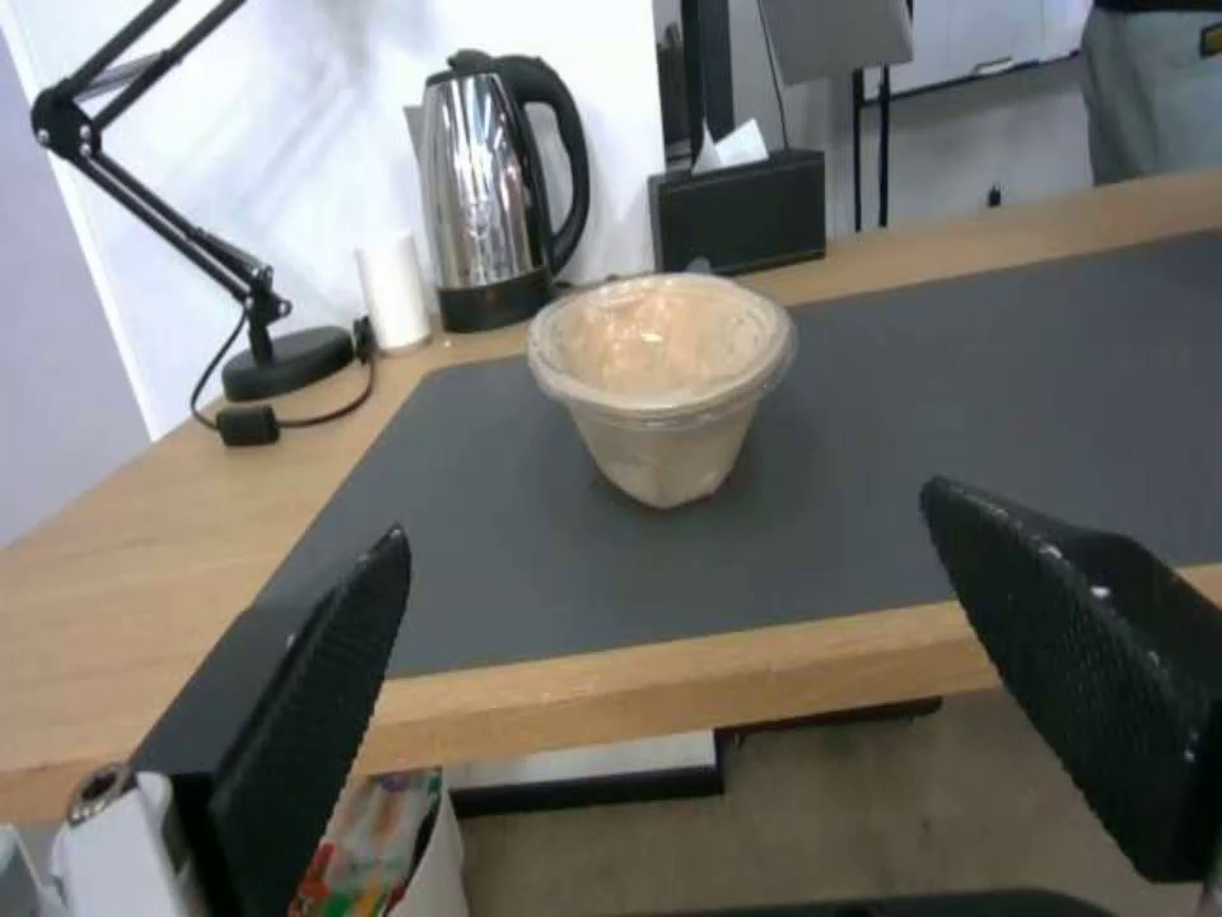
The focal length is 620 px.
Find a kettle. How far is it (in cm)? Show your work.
Position in the image: (498, 252)
Opposite edges: (423, 196), (588, 177)
Size in the image = √((588 - 423)² + (196 - 177)²) = 166 px
True size ≈ 19.8 cm
Depth = focal length · true size / size in the image = 620 · 19.8 / 166 = 74.0 cm
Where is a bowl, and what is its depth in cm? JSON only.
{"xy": [663, 361], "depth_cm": 41.9}
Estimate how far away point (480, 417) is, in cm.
49.8
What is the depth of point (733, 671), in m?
0.23
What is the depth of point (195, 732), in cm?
6.8
